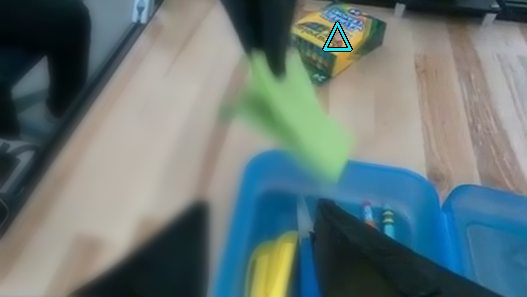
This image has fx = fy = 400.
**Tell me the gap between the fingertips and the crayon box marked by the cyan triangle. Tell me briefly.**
Looks like 36.5 centimeters.

